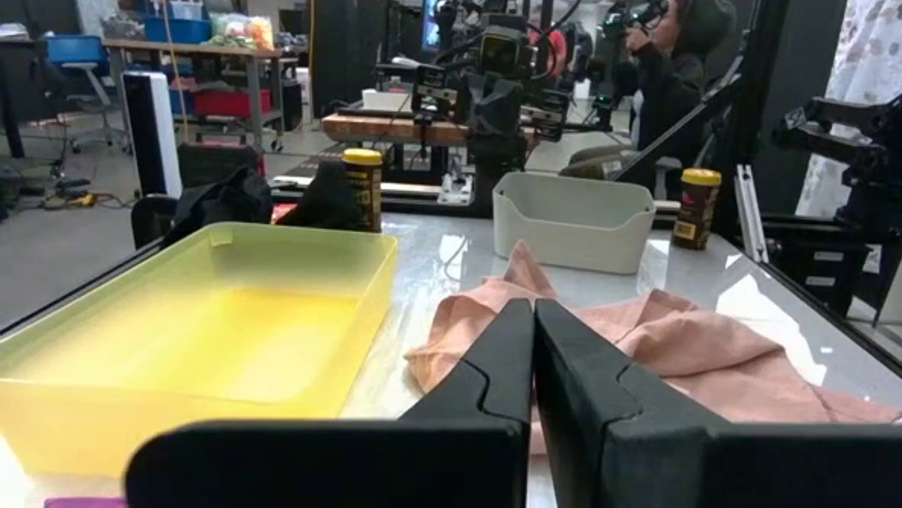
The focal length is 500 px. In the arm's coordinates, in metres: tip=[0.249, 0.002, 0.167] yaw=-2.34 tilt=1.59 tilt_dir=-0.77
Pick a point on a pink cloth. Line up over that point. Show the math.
Pink cloth: pixel (716, 360)
Going straight down, the gripper lands: below the picture
Gap right in the picture ≈ 0.187 m
Gap up in the picture ≈ 0.258 m
Picture right, in the arm's axes = (cos(yaw), sin(yaw)) = (cos(-2.34), sin(-2.34)) = (-0.696, -0.718)
Picture up, in the arm's axes = (-sin(yaw), cos(yaw)) = (0.718, -0.696)
Move = gap right × picture right + gap up × picture up = 0.187 × (-0.696, -0.718) + 0.258 × (0.718, -0.696) = (0.055, -0.314) m
Target = tip + move = (0.249, 0.002) + (0.055, -0.314) = (0.304, -0.312) m
Distance to move = √(0.055² + (-0.314)²) = 0.319 m
Lined up before the move (within 0.02 m)? 0.319 ≥ 0.02, so no
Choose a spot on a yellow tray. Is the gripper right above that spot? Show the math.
Yellow tray: pixel (224, 333)
Going straight down, the gripper lands: below the picture
Gap right in the picture ≈ -0.232 m
Gap up in the picture ≈ 0.277 m
Picture right, in the arm's axes = (cos(yaw), sin(yaw)) = (cos(-2.34), sin(-2.34)) = (-0.696, -0.718)
Picture up, in the arm's axes = (-sin(yaw), cos(yaw)) = (0.718, -0.696)
Move = gap right × picture right + gap up × picture up = -0.232 × (-0.696, -0.718) + 0.277 × (0.718, -0.696) = (0.360, -0.026) m
Target = tip + move = (0.249, 0.002) + (0.360, -0.026) = (0.609, -0.024) m
Distance to move = √(0.360² + (-0.026)²) = 0.361 m
Lined up (within 0.02 m)? 0.361 ≥ 0.02, so no
